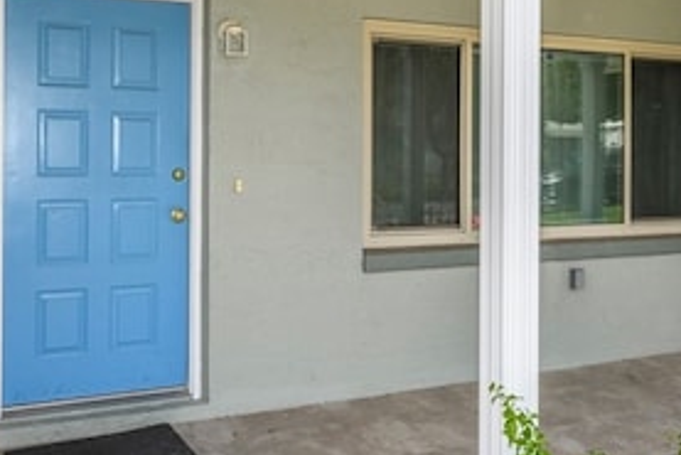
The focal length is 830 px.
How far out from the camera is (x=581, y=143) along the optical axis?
5424 mm

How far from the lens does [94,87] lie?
3.97 m

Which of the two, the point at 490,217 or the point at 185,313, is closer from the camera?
the point at 490,217

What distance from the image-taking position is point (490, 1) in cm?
263

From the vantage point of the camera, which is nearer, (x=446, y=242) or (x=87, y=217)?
(x=87, y=217)

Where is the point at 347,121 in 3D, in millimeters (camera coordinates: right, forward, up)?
(44, 4528, 586)

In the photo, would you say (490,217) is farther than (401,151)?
No

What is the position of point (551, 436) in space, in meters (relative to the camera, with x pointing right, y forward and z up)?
(1.03, 4.05, -1.00)

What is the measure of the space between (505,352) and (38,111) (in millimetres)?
2469

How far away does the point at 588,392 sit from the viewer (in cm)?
474

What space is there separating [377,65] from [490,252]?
2.26 meters

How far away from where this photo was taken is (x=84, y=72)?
396cm

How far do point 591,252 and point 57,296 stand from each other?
3.23 m

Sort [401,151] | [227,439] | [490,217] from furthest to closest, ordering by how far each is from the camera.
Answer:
[401,151]
[227,439]
[490,217]

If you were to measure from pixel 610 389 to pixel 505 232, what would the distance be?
2.55 meters

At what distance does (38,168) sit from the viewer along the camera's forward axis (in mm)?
3896

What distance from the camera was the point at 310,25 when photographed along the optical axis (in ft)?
14.4

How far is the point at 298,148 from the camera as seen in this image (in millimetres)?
4405

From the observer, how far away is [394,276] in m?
4.70

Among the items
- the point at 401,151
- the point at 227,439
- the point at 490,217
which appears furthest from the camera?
the point at 401,151

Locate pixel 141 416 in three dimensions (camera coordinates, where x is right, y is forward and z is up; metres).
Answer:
(-0.96, 4.13, -0.91)

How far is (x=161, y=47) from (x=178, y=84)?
20 cm

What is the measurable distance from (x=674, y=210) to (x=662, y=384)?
56.6 inches
